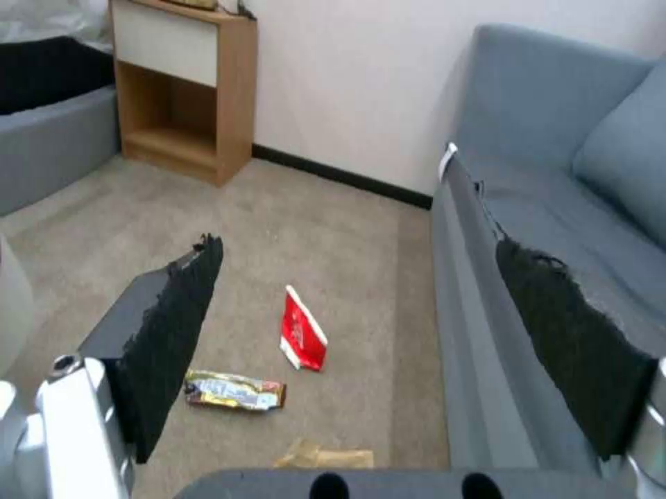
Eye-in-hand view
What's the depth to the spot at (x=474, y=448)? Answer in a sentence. Its depth is about 519 millimeters.
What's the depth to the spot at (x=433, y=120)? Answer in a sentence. Its depth is about 1370 millimeters.
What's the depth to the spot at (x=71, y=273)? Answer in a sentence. Its depth is about 802 millimeters.
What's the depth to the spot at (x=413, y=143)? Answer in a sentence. Its depth is about 1413 millimeters.
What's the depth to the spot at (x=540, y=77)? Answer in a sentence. Its depth is about 1117 millimeters.
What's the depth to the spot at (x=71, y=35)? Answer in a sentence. Its depth is about 1023 millimeters.
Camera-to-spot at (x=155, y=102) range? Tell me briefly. Estimated at 1378 millimeters.
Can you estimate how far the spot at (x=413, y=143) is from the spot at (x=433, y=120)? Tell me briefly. Around 102 millimeters, point to point.
